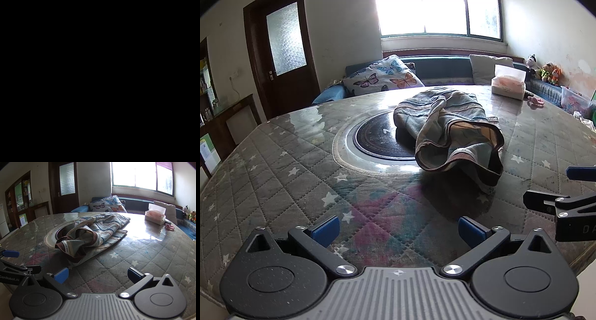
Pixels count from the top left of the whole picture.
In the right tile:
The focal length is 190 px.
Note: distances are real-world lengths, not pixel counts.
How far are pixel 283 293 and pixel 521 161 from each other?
1.044 feet

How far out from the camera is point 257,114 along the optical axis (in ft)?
5.936

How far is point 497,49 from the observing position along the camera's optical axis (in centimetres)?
216.1

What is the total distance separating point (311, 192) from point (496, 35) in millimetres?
3470

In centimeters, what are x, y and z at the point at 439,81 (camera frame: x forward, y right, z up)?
(177.3, 42.6, 97.9)

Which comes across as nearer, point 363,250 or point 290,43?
point 363,250

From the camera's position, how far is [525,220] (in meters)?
0.170

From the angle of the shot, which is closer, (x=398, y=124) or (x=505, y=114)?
(x=398, y=124)

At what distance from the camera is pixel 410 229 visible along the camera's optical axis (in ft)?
0.607

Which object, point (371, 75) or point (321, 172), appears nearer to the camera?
point (321, 172)

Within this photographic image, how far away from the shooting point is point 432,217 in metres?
0.194

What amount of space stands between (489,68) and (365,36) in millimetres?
1393

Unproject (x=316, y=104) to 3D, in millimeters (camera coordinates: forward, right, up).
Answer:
(1174, -607, 501)

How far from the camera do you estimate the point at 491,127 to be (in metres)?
0.231

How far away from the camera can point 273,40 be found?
149.7cm

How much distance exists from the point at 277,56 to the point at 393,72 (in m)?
1.732

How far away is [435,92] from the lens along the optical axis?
0.458 m
